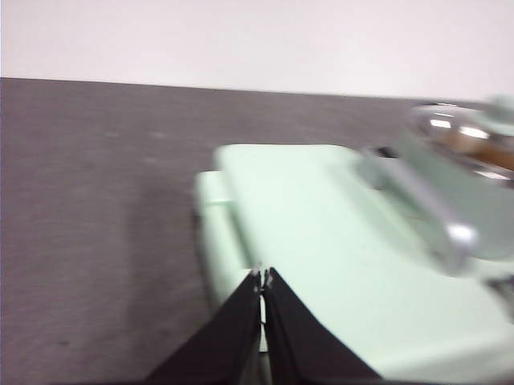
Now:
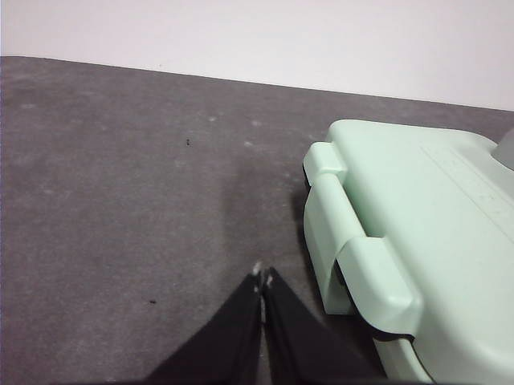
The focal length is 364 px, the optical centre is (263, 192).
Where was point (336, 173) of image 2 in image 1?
[224, 204]
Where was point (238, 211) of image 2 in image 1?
[142, 237]
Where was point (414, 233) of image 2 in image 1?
[278, 262]
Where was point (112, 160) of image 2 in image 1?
[8, 196]
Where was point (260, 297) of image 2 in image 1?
on the gripper
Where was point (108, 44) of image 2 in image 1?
out of view
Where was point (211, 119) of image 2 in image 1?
[110, 135]
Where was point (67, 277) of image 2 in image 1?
out of view
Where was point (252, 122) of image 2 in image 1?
[153, 134]
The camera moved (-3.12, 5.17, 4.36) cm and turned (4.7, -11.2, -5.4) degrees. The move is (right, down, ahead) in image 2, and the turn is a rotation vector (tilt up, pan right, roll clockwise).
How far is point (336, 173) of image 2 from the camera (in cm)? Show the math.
Same point in image 1: (224, 204)
Lens distortion: small
Without the rotation = (224, 204) rotated by (-4.7, 11.2, 5.4) degrees = (293, 234)
Disparity in y = 234 - 173 = 61 px
Pixels from centre = 234 - 192 = 42 px
Depth = (focal length × move down - pixels from centre × move ahead) / disparity = (364 × 5.17 - 42 × 4.36) / 61 = (1881.88 - 183.12) / 61 = 1698.76 / 61 = 27.8 cm
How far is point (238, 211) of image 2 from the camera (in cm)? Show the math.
Same point in image 1: (142, 237)
Lens distortion: small
Without the rotation = (142, 237) rotated by (-4.7, 11.2, 5.4) degrees = (211, 257)
Disparity in y = 257 - 211 = 46 px
Pixels from centre = 257 - 192 = 65 px
Depth = (focal length × move down - pixels from centre × move ahead) / disparity = (364 × 5.17 - 65 × 4.36) / 46 = (1881.88 - 283.4) / 46 = 1598.48 / 46 = 34.7 cm
